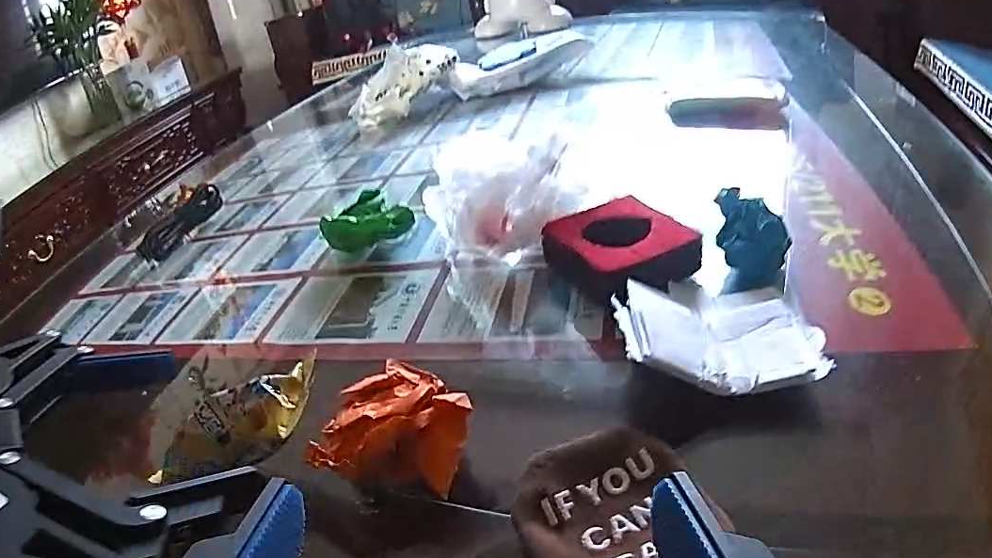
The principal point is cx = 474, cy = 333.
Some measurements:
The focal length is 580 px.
Q: With axes x right, y down, z forward, give the vector in millimeters that goes from the camera to the white dinosaur skeleton toy.
A: [-87, -316, 664]
Q: Suppose the camera sits at the origin with axes x right, y down, z forward. Where, in millimeters, is the teal wad?
A: [145, -51, 269]
Q: What is the position of the green crumpled wrapper in millimeters, measured from the camera along the axes x right, y down, z forward?
A: [-68, -77, 372]
